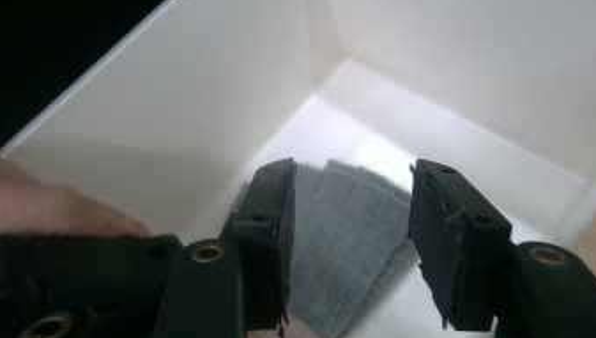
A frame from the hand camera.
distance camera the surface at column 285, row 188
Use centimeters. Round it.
9 centimeters
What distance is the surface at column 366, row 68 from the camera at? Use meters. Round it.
0.31 meters
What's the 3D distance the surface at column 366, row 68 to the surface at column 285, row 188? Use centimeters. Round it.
25 centimeters
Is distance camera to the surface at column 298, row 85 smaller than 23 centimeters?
Nope
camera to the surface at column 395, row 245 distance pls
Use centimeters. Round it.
23 centimeters
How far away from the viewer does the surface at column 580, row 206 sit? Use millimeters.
220 millimeters
